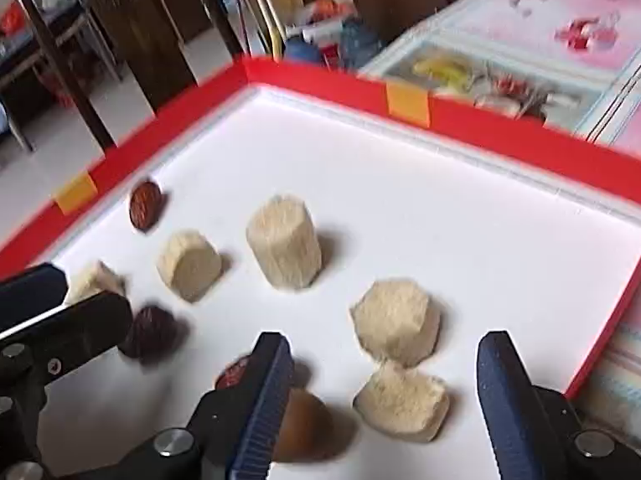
If pixel rows were numbered from the bottom of the photo upward, which of the pale chunk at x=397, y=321 or the pale crumbly cylinder at x=281, y=234 would sit on a lower-numbered row?
The pale chunk
Quick one: tapping the pale crumbly cylinder at x=281, y=234 to move it farther from the pale chunk. left or right side, as seen in the image?
Right
Scanning the photo from top to bottom, do you reach the pale crumbly cylinder at x=281, y=234 after the pale chunk?
No
If the pale crumbly cylinder at x=281, y=234 should be pushed away from the pale chunk, do the fingers go on its left or right side in the camera image?
Right
